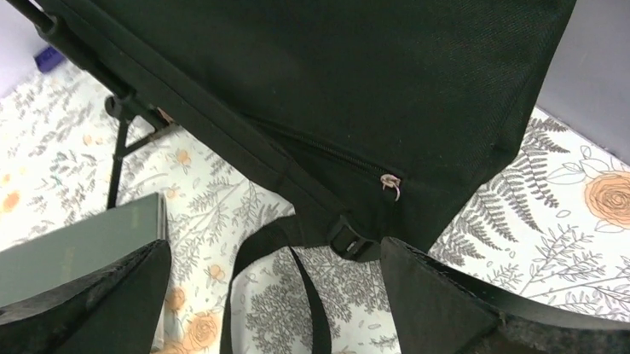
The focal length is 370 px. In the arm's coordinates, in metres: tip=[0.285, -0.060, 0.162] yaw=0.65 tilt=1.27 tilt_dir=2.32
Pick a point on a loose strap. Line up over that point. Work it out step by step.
Loose strap: pixel (321, 336)
Going straight down, the gripper lands at: (338, 297)
Error right in the image ≈ -0.014 m
Error up in the image ≈ -0.030 m
Image right, in the arm's axes = (cos(yaw), sin(yaw)) = (cos(0.65), sin(0.65)) = (0.796, 0.605)
Image up, in the arm's axes = (-sin(yaw), cos(yaw)) = (-0.605, 0.796)
Move = error right × image right + error up × image up = -0.014 × (0.796, 0.605) + (-0.030) × (-0.605, 0.796) = (0.007, -0.032) m
Target = tip + move = (0.285, -0.060) + (0.007, -0.032) = (0.292, -0.092) m
Distance to move = √(0.007² + (-0.032)²) = 0.033 m
Lined up before the move (within 0.02 m)? 0.033 ≥ 0.02, so no
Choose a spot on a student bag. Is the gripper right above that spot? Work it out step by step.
Student bag: pixel (320, 70)
Going straight down, the gripper lands at: (338, 297)
Error right in the image ≈ 0.017 m (measured in the arm's xy plane; from this camera angle, the point appears left of the landing spot)
Error up in the image ≈ 0.114 m
Image right, in the arm's axes = (cos(yaw), sin(yaw)) = (cos(0.65), sin(0.65)) = (0.796, 0.605)
Image up, in the arm's axes = (-sin(yaw), cos(yaw)) = (-0.605, 0.796)
Move = error right × image right + error up × image up = 0.017 × (0.796, 0.605) + 0.114 × (-0.605, 0.796) = (-0.055, 0.101) m
Target = tip + move = (0.285, -0.060) + (-0.055, 0.101) = (0.230, 0.041) m
Distance to move = √((-0.055)² + 0.101²) = 0.115 m
Lined up (within 0.02 m)? 0.115 ≥ 0.02, so no
